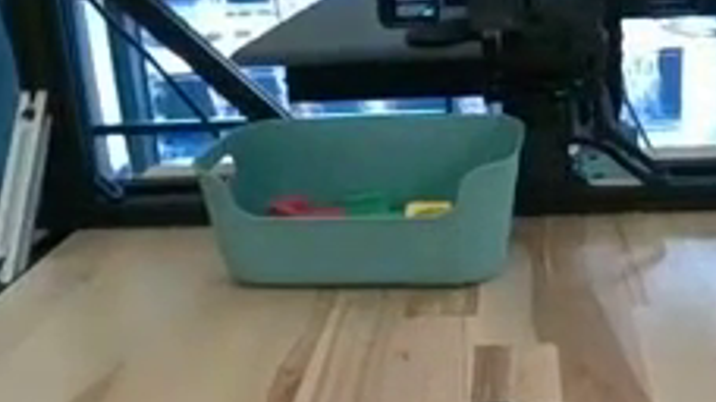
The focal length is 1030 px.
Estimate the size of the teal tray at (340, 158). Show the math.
True span ≈ 18.7 cm
Edge pixels: (205, 201), (513, 201)
Span in the image = 513 - 205 = 308 px
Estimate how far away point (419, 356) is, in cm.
54.3
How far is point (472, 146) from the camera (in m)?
0.714
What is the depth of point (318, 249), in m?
0.628
